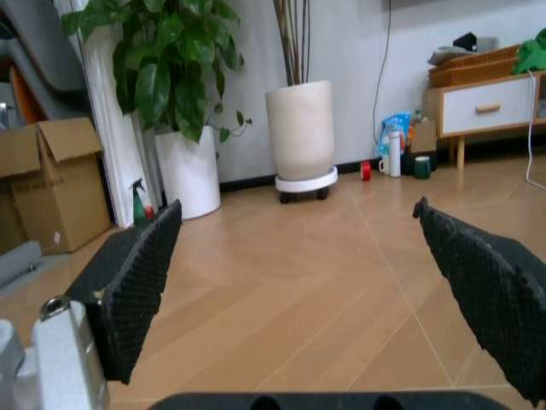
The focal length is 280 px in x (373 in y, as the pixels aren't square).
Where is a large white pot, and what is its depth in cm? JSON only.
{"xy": [186, 161], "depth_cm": 169.0}
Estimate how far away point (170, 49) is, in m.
1.49
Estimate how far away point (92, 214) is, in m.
1.72
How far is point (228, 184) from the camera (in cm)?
224.4
